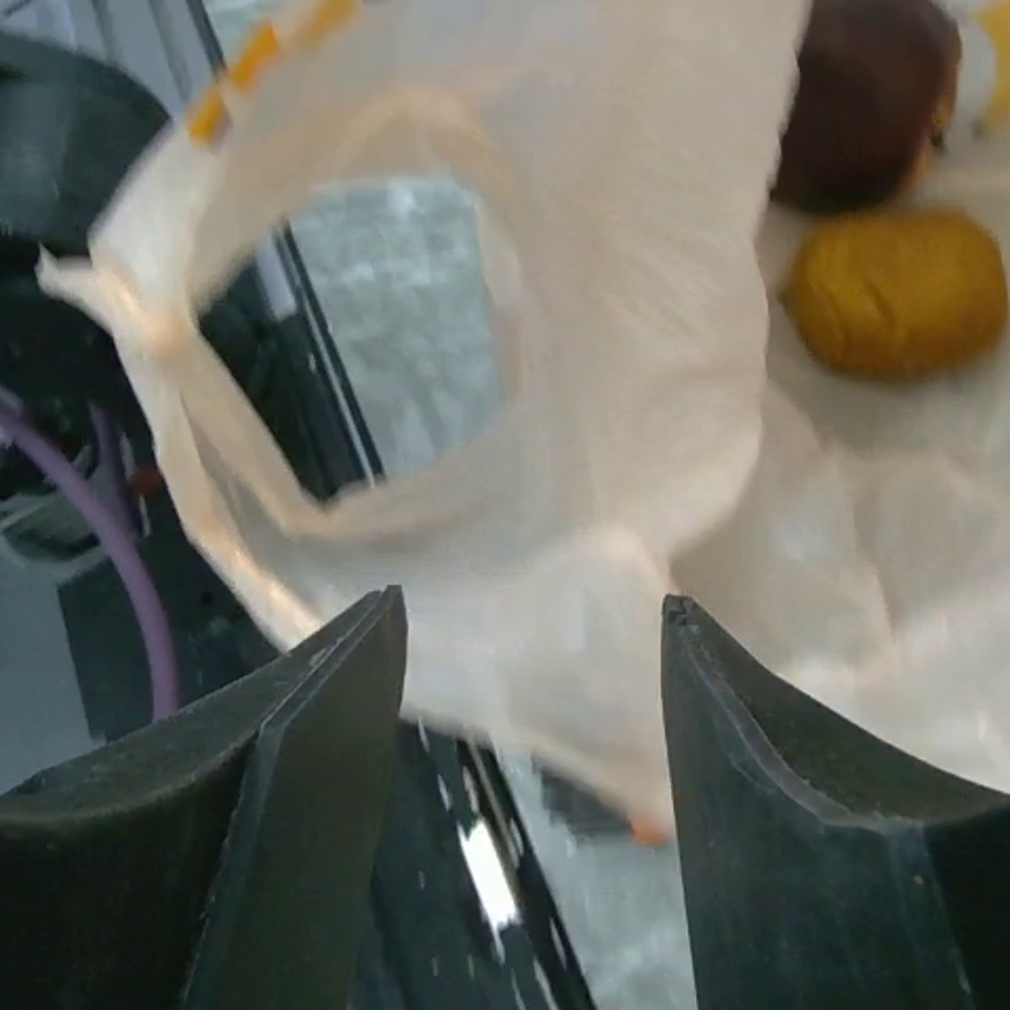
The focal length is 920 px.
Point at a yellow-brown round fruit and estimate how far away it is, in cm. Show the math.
Location: (897, 274)
Endpoints: (783, 293), (1006, 293)
Size in the image = 1006 - 783 = 223 px
Real size ≈ 6.8 cm
Depth = focal length × real size / size in the image = 920 × 6.8 / 223 = 28.1 cm
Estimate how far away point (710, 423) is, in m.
0.234
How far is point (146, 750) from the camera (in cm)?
8.4
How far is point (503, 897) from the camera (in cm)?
27.8
